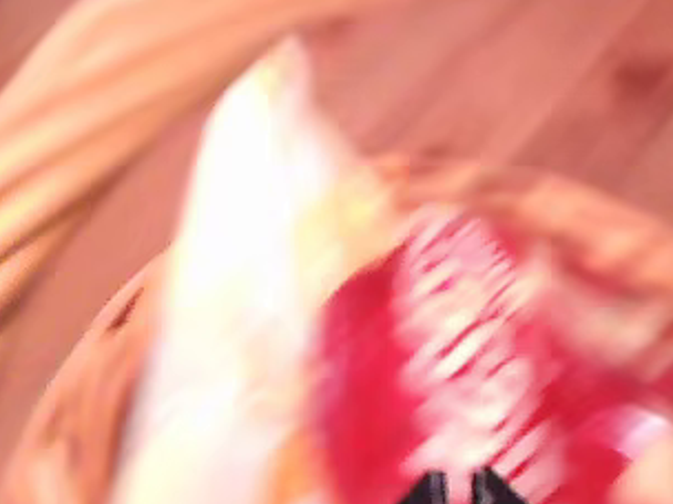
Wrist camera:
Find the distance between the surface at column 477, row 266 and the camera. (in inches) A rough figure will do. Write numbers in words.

Eight inches

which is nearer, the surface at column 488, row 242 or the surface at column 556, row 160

The surface at column 488, row 242

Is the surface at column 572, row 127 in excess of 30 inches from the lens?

No

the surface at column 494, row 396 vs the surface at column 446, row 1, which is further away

The surface at column 446, row 1

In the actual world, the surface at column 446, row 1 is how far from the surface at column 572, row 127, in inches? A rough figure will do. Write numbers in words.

Four inches

